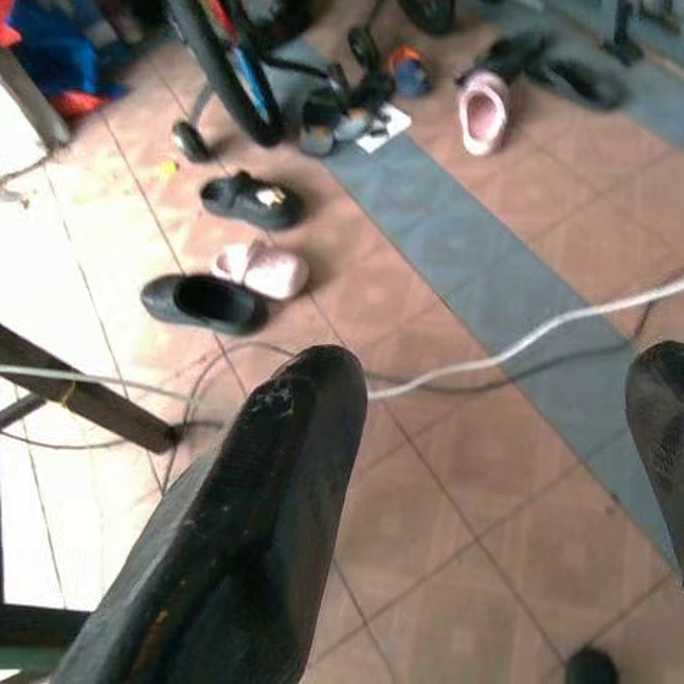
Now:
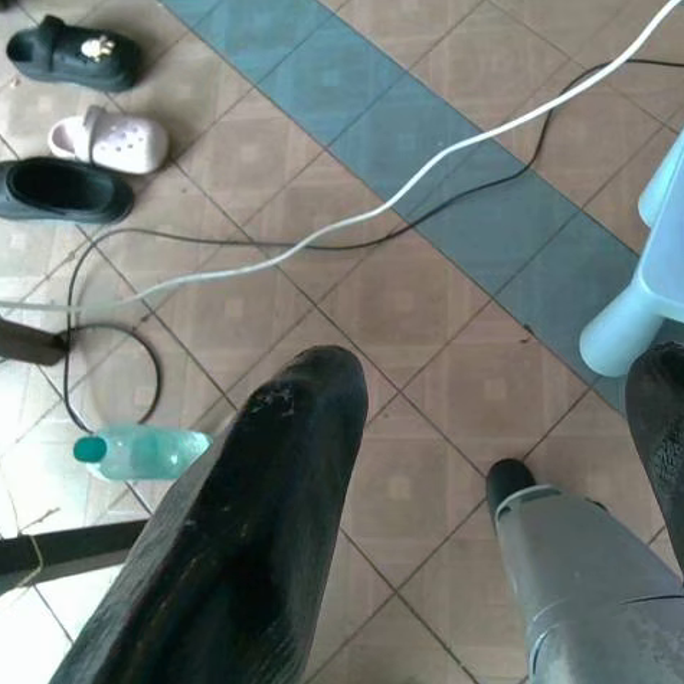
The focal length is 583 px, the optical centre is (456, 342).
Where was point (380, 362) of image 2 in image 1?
[463, 505]
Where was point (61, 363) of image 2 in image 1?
[168, 453]
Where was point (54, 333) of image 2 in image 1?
[170, 424]
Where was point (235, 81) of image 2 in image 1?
[374, 234]
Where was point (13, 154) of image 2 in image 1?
[180, 269]
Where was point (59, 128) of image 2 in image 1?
[223, 254]
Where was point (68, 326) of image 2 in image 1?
[184, 420]
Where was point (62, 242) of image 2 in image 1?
[198, 346]
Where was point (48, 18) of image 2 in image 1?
[240, 171]
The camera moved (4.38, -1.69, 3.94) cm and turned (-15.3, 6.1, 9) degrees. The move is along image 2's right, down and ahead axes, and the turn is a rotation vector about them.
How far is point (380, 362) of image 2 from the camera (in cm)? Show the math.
Match in image 1: (463, 505)
Lens distortion: small
With the camera's turn undone = (463, 505) rotated by (15.3, -6.1, -9) degrees = (414, 348)
Shift in x = 414 - 380 = 34 px
Pixels from centre = 414 - 456 = -42 px
Depth = (focal length × move right - pixels from centre × move ahead) / shift = (583 × 4.38 - (-42) × 3.94) / 34 = (2553.54 - (-165.48)) / 34 = 2719.02 / 34 = 80.0 cm
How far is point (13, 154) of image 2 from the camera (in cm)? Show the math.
Match in image 1: (180, 269)
Lens distortion: small
With the camera's turn undone = (180, 269) rotated by (15.3, -6.1, -9) degrees = (56, 149)
Shift in x = 56 - 13 = 43 px
Pixels from centre = 56 - 456 = -400 px
Depth = (focal length × move right - pixels from centre × move ahead) / shift = (583 × 4.38 - (-400) × 3.94) / 43 = (2553.54 - (-1576)) / 43 = 4129.54 / 43 = 96.0 cm
